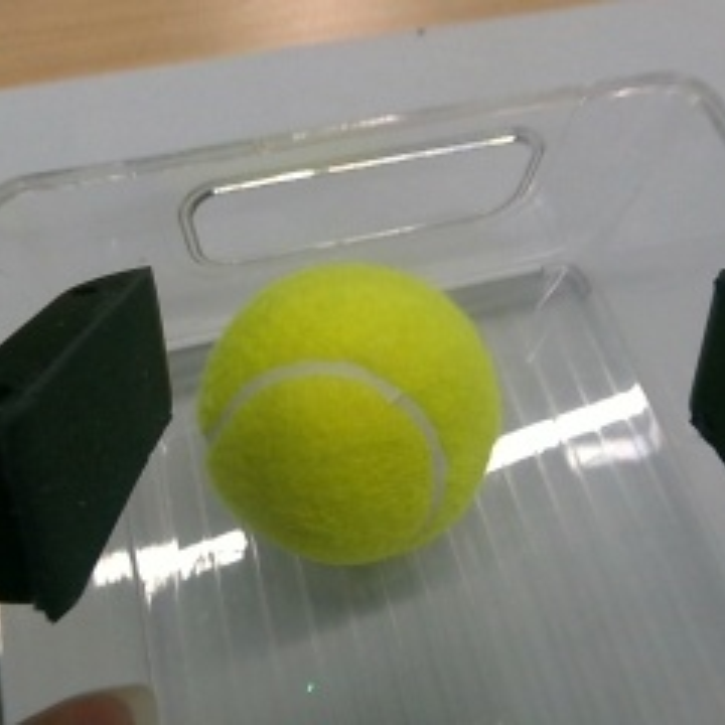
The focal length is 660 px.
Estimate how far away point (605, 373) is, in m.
0.193
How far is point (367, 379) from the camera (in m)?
0.123
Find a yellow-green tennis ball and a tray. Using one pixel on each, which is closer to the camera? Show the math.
Yellow-green tennis ball: pixel (348, 397), depth ≈ 12.3 cm
Tray: pixel (569, 200), depth ≈ 20.9 cm
Comparison: 12.3 < 20.9
Closer: yellow-green tennis ball
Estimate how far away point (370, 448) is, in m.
0.125
